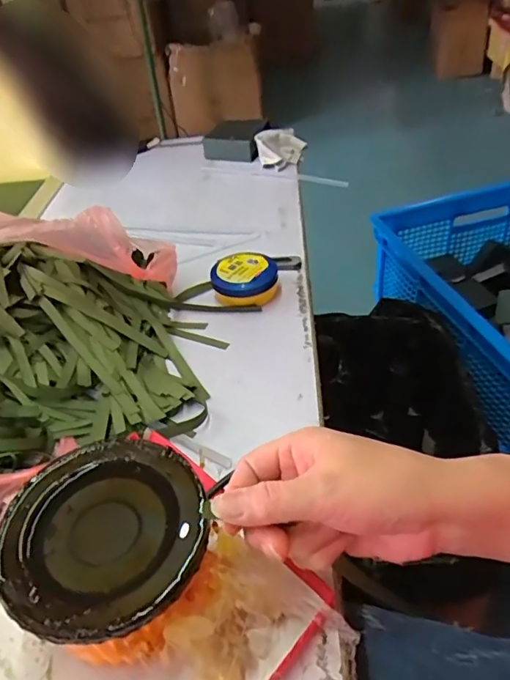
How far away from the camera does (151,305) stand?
576 mm

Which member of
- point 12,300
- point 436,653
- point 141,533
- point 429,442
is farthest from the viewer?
point 429,442

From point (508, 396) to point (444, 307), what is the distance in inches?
7.47

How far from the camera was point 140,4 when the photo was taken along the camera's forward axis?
2187mm

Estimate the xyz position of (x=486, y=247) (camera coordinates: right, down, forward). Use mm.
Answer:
(554, -222, 1253)

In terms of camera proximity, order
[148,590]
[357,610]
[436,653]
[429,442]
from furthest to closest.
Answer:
[429,442] > [357,610] > [436,653] > [148,590]

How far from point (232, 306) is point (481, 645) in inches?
14.94

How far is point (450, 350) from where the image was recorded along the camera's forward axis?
0.932 m

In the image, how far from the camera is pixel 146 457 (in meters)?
0.325

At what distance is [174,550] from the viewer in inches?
11.17

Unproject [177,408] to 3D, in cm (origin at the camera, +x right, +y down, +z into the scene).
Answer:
(-6.7, 5.9, 45.4)

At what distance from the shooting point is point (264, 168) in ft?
2.712

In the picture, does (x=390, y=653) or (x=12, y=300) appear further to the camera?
(x=12, y=300)

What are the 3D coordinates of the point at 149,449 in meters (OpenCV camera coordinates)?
(-0.067, 0.069, 0.330)

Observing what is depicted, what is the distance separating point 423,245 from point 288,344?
0.808m

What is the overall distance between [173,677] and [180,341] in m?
0.302

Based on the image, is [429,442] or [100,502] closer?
[100,502]

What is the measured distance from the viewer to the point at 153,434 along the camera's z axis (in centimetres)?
41.5

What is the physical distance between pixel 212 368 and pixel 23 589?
0.864ft

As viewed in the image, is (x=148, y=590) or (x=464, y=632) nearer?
(x=148, y=590)

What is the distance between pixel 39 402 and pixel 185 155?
567 mm

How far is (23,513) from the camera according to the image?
300mm

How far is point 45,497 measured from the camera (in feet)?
1.011
